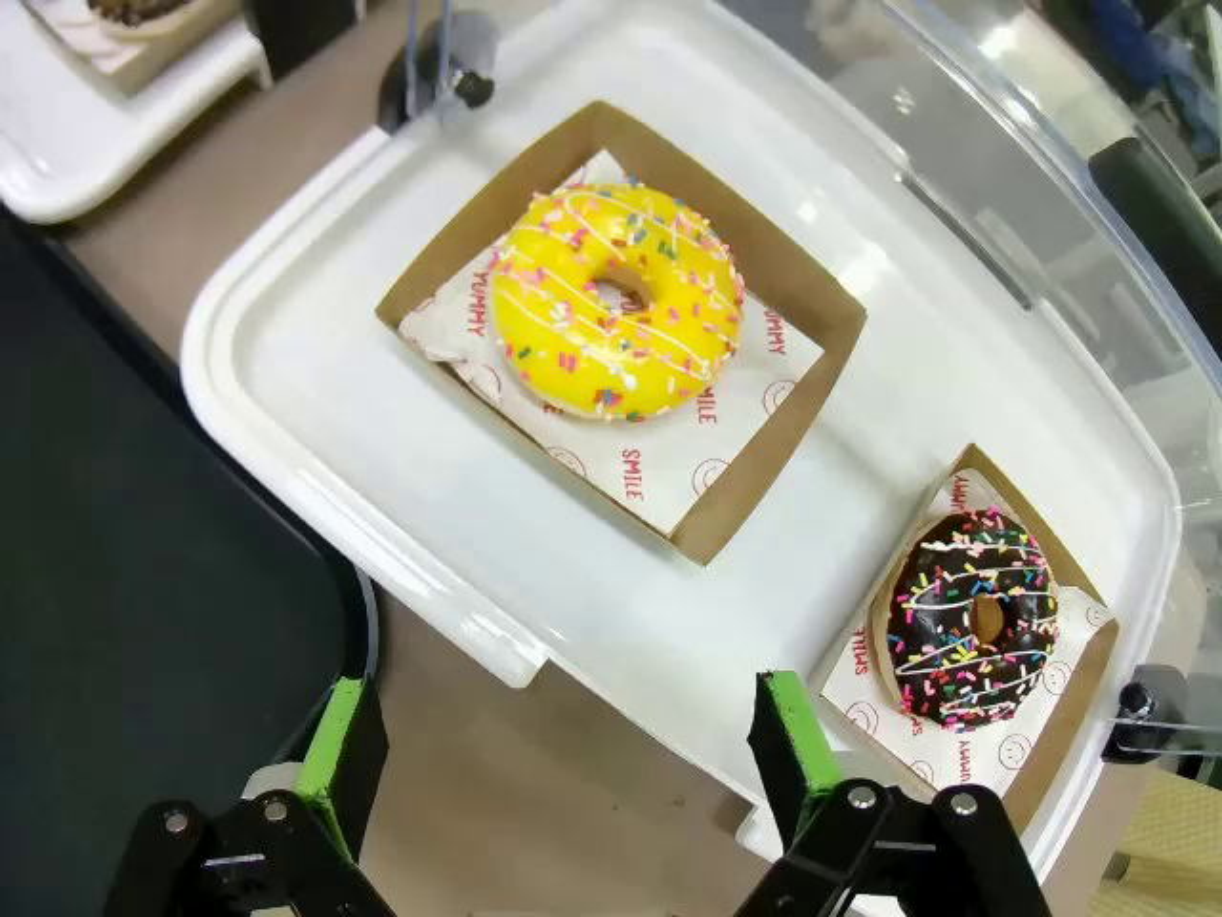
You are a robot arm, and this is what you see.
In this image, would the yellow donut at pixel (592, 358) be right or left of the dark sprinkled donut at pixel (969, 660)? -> Left.
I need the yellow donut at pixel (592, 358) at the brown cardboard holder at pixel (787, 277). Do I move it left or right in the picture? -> Right.
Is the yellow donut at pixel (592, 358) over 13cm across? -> Nope.
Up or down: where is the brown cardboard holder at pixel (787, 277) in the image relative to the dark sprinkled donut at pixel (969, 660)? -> Up.
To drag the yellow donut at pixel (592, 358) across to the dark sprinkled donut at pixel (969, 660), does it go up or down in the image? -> Down.
